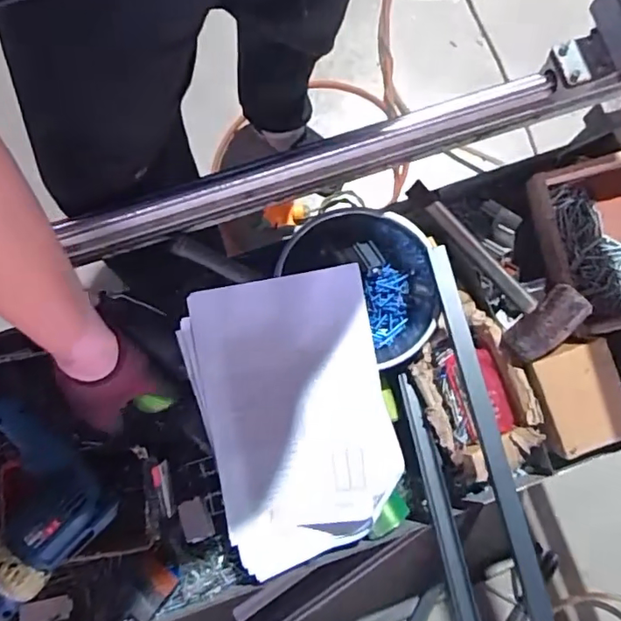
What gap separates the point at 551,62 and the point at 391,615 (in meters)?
1.141

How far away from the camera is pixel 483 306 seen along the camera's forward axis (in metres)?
0.725

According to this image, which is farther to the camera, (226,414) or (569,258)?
(569,258)

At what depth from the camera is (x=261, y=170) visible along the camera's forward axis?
24.20 inches

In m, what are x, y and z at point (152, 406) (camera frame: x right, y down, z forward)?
(-0.187, 0.114, 0.641)

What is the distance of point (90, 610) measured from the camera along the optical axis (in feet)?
2.193

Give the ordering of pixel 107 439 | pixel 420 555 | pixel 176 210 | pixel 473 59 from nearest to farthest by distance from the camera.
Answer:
pixel 176 210, pixel 107 439, pixel 420 555, pixel 473 59

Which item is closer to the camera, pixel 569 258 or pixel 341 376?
pixel 341 376

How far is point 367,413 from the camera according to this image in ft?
2.137

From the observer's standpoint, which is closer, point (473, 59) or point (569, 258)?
point (569, 258)

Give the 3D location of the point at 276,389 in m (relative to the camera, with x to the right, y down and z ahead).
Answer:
(-0.041, 0.096, 0.656)

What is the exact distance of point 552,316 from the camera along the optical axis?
65.7 centimetres

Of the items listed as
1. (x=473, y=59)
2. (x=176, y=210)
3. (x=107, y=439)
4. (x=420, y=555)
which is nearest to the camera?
(x=176, y=210)

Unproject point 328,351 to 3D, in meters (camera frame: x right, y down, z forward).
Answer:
(0.022, 0.050, 0.662)

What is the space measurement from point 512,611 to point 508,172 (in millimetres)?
992

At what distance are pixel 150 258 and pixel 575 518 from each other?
1.070 metres

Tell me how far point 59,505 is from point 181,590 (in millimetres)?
205

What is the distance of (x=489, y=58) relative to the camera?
1511mm

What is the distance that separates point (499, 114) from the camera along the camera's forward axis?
63.9cm

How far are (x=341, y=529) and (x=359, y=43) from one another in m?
1.309

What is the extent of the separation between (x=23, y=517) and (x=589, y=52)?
31.04 inches

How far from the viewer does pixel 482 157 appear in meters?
1.336

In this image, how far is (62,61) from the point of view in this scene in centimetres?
53.8
